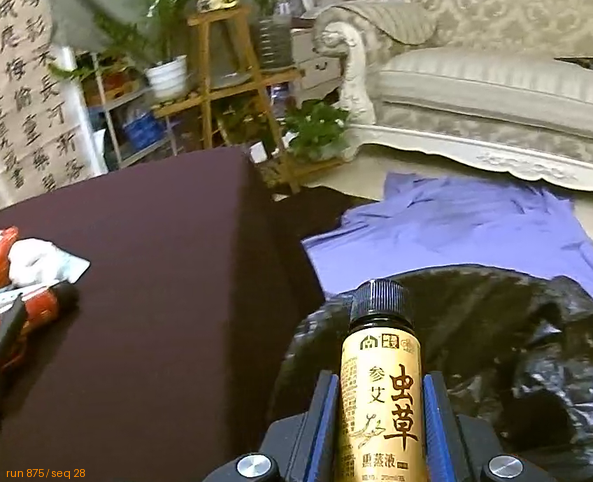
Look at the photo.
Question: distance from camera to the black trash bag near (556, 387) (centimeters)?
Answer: Roughly 26.9 cm.

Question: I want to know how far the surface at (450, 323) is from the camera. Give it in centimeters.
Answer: Roughly 34.4 cm.

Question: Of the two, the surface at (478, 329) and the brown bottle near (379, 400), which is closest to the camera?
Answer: The brown bottle near (379, 400).

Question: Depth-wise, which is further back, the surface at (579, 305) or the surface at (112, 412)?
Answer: The surface at (579, 305).

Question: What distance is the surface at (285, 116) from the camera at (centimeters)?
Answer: Roughly 172.3 cm.

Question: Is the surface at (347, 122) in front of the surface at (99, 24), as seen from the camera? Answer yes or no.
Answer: No.

